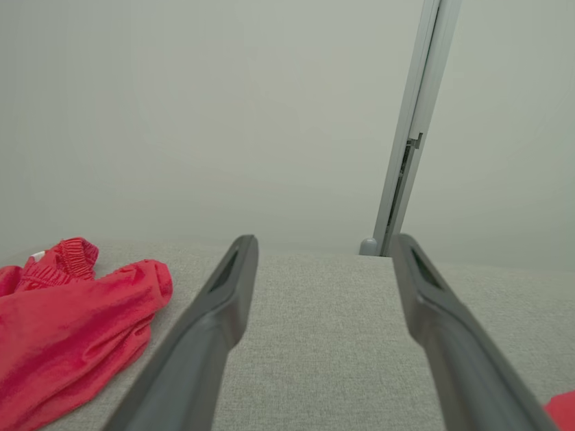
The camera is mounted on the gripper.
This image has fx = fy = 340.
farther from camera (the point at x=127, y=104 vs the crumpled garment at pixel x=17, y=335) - The point at x=127, y=104.
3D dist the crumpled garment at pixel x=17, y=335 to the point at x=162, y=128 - 21.3 inches.
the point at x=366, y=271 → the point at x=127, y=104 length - 22.3 inches.
